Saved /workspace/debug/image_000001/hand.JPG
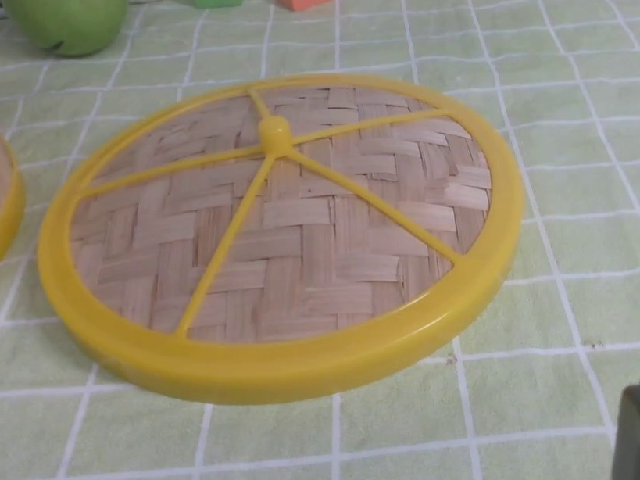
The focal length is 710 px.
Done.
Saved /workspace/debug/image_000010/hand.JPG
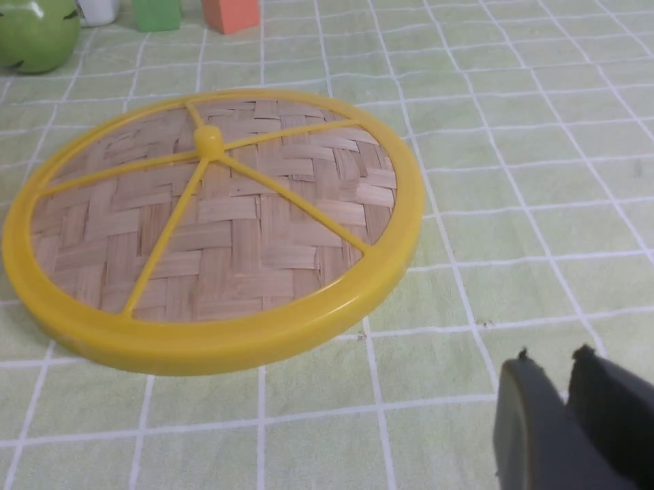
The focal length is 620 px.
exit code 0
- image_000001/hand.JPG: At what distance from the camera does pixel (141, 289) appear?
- 29.3 cm
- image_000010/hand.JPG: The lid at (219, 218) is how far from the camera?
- 30.2 cm
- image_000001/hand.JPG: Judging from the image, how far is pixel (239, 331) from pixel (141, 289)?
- 4.8 cm
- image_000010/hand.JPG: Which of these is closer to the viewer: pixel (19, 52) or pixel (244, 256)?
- pixel (244, 256)
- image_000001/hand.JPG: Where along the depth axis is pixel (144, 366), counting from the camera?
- 27.3 cm
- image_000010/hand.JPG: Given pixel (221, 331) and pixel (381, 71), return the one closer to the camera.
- pixel (221, 331)
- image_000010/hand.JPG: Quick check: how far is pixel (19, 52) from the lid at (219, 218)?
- 27.6 cm
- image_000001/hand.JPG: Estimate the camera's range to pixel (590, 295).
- 29.4 cm
